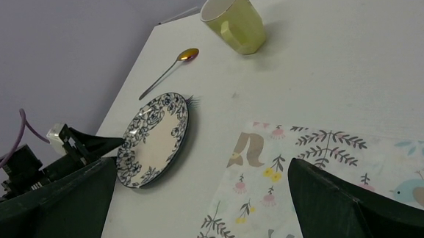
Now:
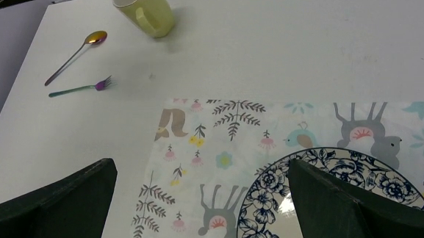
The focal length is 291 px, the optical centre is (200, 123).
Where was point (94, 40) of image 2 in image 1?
[186, 56]
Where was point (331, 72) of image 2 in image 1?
out of view
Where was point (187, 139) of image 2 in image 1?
[262, 171]
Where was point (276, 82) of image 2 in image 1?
[387, 111]
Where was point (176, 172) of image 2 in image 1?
[244, 208]
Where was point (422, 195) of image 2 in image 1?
out of view
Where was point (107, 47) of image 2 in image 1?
[197, 64]
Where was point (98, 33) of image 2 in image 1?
[191, 50]
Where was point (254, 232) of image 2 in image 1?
out of view
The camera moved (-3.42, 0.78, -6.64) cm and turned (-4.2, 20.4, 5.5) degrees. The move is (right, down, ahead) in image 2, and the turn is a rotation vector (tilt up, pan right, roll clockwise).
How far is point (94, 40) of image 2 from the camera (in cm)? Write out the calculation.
In image 1: (186, 56)
Lens distortion: small
With the camera's turn undone = (186, 56) rotated by (4.2, -20.4, -5.5) degrees = (66, 33)
Parallax in x = 66 - 94 = -28 px
Pixels from centre = 66 - 200 = -134 px
Depth = (focal length * move right - pixels from centre * move ahead) / parallax = (291 * (-3.42) - (-134) * (-6.64)) / (-28) = (-995.22 - 889.76) / (-28) = -1884.98 / (-28) = 67.3 cm
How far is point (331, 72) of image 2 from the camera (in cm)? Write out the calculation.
In image 1: out of view, so can't triangulate
Estimated depth ~ 41.6 cm
